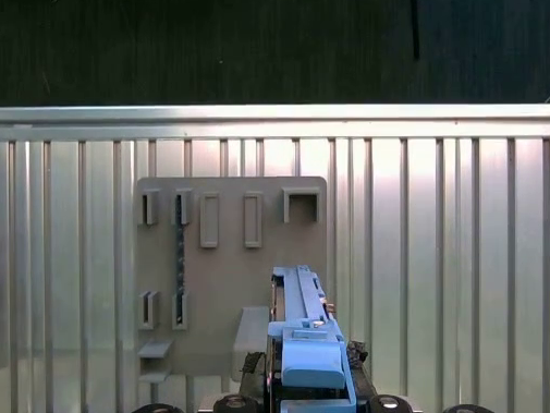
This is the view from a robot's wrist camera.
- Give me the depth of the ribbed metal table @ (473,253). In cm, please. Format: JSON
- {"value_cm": 47.6}
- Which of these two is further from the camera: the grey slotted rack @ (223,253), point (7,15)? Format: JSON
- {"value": "point (7,15)"}
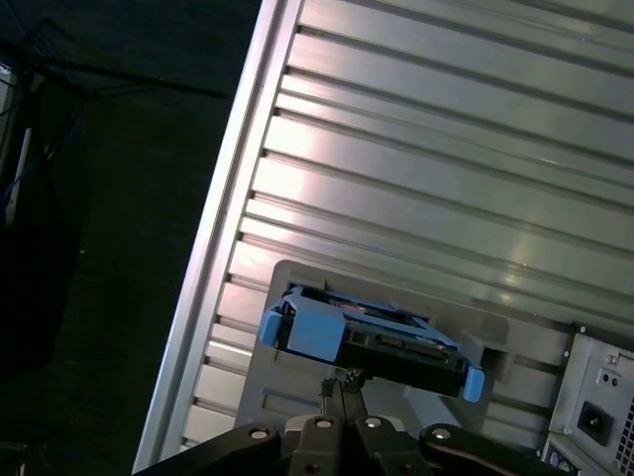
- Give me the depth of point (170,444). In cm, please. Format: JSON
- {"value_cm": 36.1}
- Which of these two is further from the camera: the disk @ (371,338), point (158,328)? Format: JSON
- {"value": "point (158,328)"}
